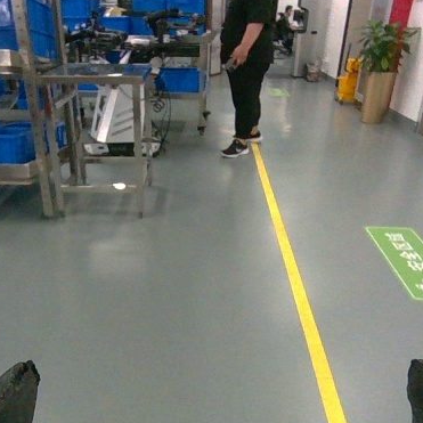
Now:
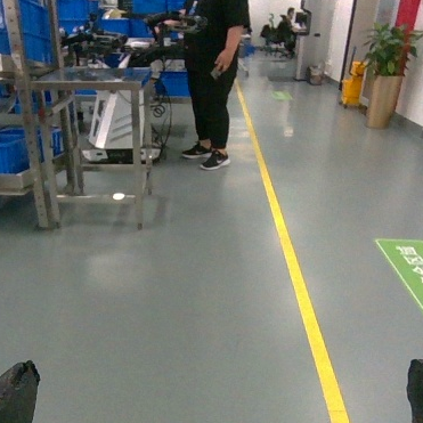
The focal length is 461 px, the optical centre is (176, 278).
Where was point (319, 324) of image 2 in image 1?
[310, 303]
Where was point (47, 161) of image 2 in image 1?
[52, 153]
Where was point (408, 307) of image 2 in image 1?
[395, 288]
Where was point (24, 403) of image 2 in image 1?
on the gripper
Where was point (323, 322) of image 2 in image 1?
[314, 301]
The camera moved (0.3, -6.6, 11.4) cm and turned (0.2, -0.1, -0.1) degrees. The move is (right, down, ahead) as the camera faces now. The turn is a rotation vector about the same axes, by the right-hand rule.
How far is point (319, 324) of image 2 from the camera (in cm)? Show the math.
Same point in image 1: (310, 303)
Lens distortion: small
Without the rotation = (310, 303) rotated by (-0.2, 0.1, 0.1) degrees = (311, 305)
Parallax in y = 305 - 324 = -19 px
Pixels from centre = 305 - 278 = 27 px
Depth = (focal length × move down - pixels from centre × move ahead) / parallax = (461 × (-6.6) - 27 × 11.4) / (-19) = (-3042.6 - 307.8) / (-19) = -3350.4 / (-19) = 176.3 cm
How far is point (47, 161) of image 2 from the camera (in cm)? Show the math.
Same point in image 1: (52, 153)
Lens distortion: small
Without the rotation = (52, 153) rotated by (-0.2, 0.1, 0.1) degrees = (53, 155)
Parallax in x = 53 - 47 = 6 px, too small to triangulate
Estimated depth ≈ 236.3 cm
